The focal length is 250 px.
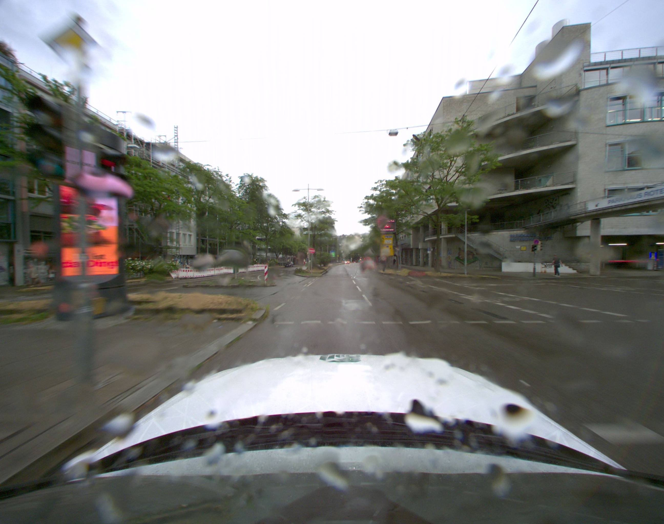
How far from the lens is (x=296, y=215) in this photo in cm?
3960

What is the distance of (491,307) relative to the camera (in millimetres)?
8048

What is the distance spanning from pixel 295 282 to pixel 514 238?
25.5 metres

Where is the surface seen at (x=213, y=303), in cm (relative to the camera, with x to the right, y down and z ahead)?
(-365, 127, 738)

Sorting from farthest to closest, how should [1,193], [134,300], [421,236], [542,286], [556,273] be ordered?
[421,236], [556,273], [1,193], [542,286], [134,300]

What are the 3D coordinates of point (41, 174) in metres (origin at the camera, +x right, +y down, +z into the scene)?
(-3.14, -0.90, 2.64)

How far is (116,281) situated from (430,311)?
908cm

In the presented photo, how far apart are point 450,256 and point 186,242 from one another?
40477mm

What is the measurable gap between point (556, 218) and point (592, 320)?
76.6 ft

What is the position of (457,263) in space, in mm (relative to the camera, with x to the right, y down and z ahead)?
(16967, 385, 35008)

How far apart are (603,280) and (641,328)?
1524 centimetres

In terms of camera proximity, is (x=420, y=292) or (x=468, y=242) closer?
(x=420, y=292)

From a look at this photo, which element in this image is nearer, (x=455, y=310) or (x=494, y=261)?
(x=455, y=310)

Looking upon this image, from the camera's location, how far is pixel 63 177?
2.76 metres

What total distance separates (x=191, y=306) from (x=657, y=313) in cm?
1302

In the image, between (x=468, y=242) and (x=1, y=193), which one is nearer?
(x=1, y=193)

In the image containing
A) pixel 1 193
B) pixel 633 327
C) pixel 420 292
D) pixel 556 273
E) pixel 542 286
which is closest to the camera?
pixel 633 327

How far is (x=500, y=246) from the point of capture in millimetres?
29662

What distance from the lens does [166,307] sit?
6920mm

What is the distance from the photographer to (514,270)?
26.6 m

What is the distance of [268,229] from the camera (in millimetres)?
62165

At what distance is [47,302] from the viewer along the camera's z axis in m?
8.00

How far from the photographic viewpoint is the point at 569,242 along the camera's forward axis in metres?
25.8
